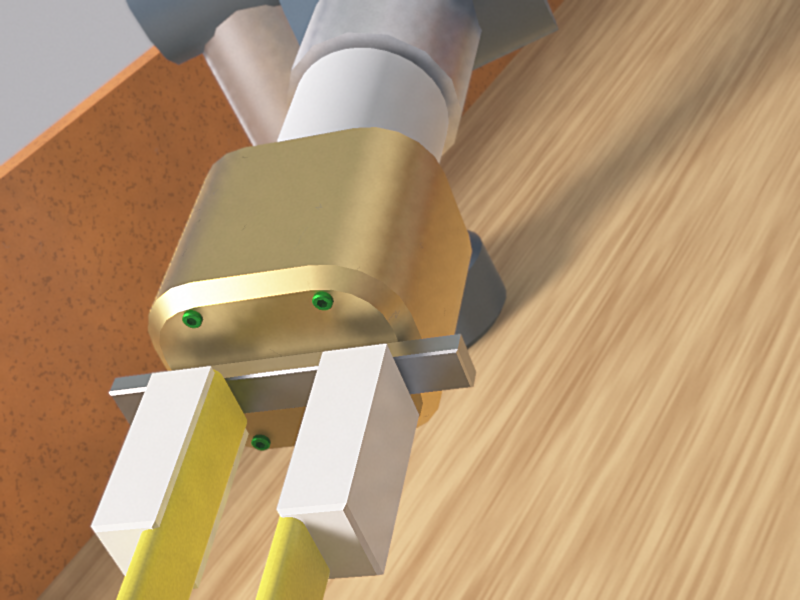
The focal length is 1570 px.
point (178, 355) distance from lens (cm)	38.6
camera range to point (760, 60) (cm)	84.6
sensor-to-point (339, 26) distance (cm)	45.3
